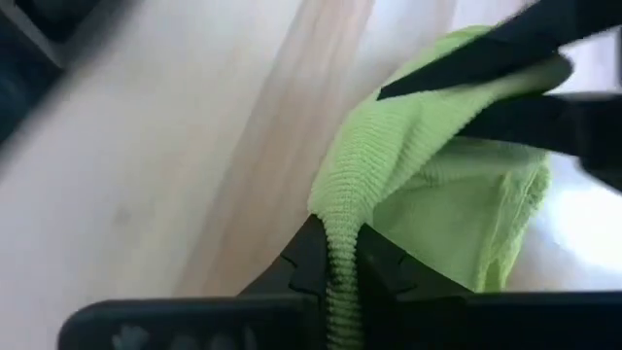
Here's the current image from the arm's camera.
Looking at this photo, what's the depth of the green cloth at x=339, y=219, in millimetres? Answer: The camera is 92 millimetres from the green cloth at x=339, y=219.
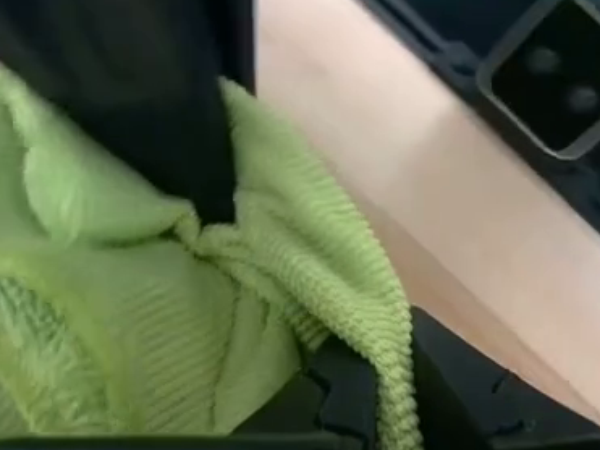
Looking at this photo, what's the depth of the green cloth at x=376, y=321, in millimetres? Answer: The camera is 89 millimetres from the green cloth at x=376, y=321.
